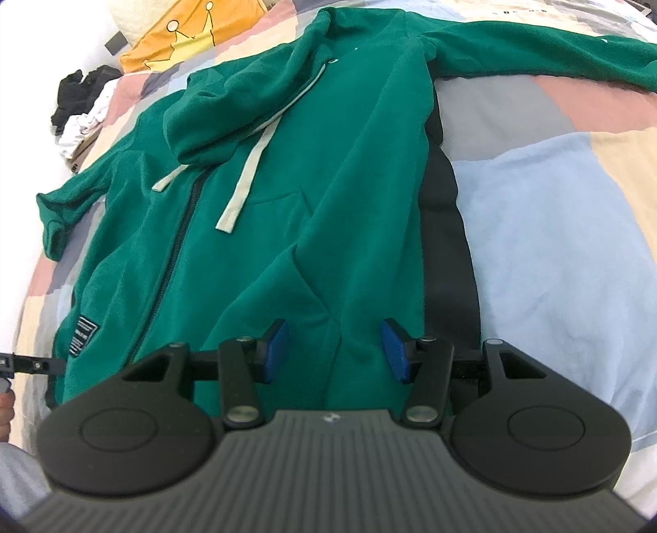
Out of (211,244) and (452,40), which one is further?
(452,40)

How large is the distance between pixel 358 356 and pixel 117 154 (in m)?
0.532

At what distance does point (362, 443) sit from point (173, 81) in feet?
3.026

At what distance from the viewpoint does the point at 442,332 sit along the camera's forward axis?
15.9 cm

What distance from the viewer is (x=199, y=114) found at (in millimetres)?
256

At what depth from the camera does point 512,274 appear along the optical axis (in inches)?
6.56

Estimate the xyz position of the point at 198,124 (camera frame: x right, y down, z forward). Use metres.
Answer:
(-0.137, -0.130, 0.263)

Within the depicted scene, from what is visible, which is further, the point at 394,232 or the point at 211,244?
the point at 211,244

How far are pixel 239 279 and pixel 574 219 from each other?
248 millimetres

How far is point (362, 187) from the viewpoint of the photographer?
19.3cm

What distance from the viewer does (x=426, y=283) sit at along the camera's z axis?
174mm

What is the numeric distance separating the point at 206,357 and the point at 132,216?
345 millimetres

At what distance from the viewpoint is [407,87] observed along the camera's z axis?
0.722 ft

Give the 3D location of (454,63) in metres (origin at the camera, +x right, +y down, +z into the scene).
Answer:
(0.136, -0.217, 0.276)

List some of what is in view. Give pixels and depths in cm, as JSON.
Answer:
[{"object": "green zip hoodie", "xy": [287, 184], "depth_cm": 24.3}, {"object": "yellow pillow", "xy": [177, 37], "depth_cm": 72.4}, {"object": "black label", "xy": [83, 334], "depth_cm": 22.2}, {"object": "patchwork quilt", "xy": [554, 204], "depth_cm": 17.7}]

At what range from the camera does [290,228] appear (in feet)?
0.718

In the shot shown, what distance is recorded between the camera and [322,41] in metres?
0.359
